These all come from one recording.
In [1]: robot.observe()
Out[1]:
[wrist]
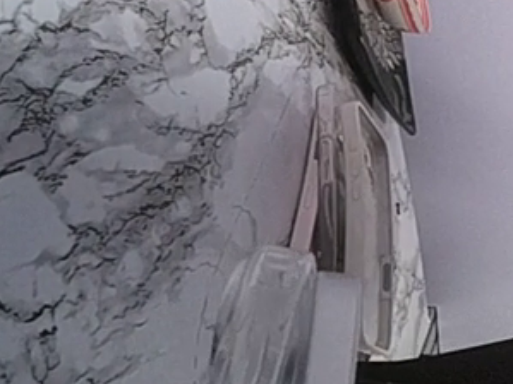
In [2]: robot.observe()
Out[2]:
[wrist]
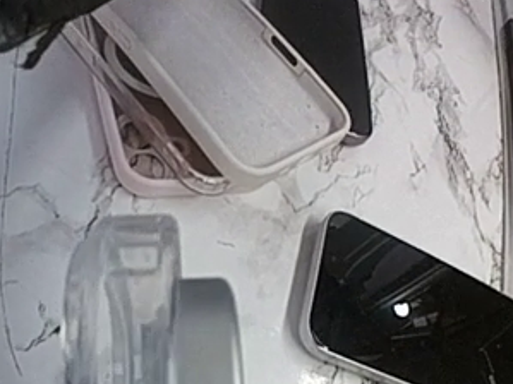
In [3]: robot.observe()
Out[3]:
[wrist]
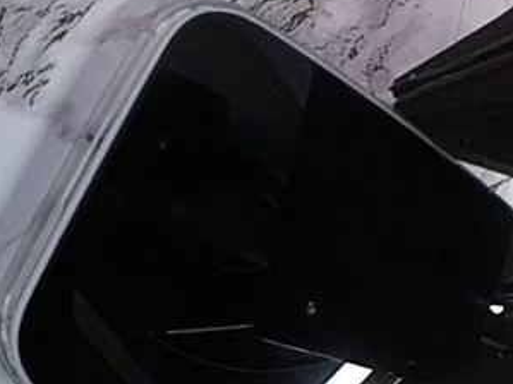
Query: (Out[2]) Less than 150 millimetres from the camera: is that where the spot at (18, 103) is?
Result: No.
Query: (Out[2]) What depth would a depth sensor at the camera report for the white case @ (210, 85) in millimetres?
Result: Approximately 253 millimetres.
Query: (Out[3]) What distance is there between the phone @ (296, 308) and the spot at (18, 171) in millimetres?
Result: Around 53 millimetres.
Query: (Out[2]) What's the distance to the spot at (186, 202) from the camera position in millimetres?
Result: About 249 millimetres.
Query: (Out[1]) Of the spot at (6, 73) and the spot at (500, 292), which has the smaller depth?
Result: The spot at (6, 73) is closer.
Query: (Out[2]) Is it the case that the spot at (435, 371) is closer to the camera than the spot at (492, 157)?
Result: Yes.
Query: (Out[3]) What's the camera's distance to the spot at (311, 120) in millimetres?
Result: Roughly 101 millimetres from the viewpoint.
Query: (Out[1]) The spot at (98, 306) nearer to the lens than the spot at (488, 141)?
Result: Yes.
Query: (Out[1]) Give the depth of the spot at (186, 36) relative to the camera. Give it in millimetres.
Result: It's 253 millimetres away.
